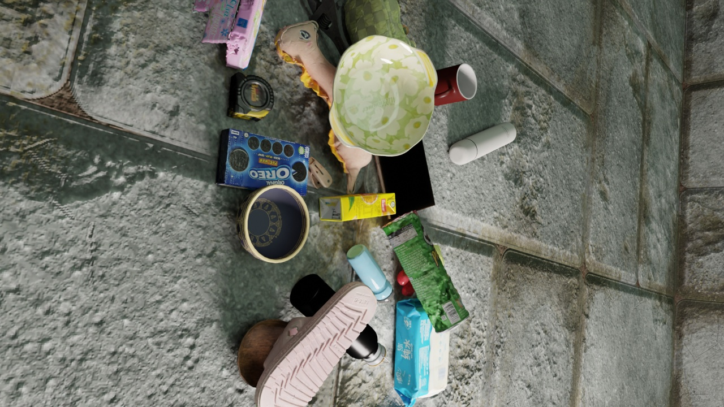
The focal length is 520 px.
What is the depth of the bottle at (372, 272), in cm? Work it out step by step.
Edges: (352, 246), (386, 298)
Actual span parallel to the image plane ~ 11.3 cm
Span in pixels = sqrt((386 - 352)**2 + (298 - 246)**2) = 62 px
Distance from the camera = focal length * actual span / span in pixels = 520 * 11.3 / 62 = 94.8 cm
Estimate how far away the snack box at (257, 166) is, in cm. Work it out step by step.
Edges: (218, 156), (308, 167)
Actual span parallel to the image plane ~ 13.8 cm
Span in pixels = sqrt((308 - 218)**2 + (167 - 156)**2) = 91 px
Distance from the camera = focal length * actual span / span in pixels = 520 * 13.8 / 91 = 78.9 cm
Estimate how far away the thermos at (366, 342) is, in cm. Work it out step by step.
Edges: (296, 282), (382, 361)
Actual span parallel to the image plane ~ 19.6 cm
Span in pixels = sqrt((382 - 296)**2 + (361 - 282)**2) = 117 px
Distance from the camera = focal length * actual span / span in pixels = 520 * 19.6 / 117 = 87.1 cm
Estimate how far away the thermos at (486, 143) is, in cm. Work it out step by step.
Edges: (449, 157), (515, 127)
Actual span parallel to the image plane ~ 16.7 cm
Span in pixels = sqrt((515 - 449)**2 + (157 - 127)**2) = 72 px
Distance from the camera = focal length * actual span / span in pixels = 520 * 16.7 / 72 = 120.6 cm
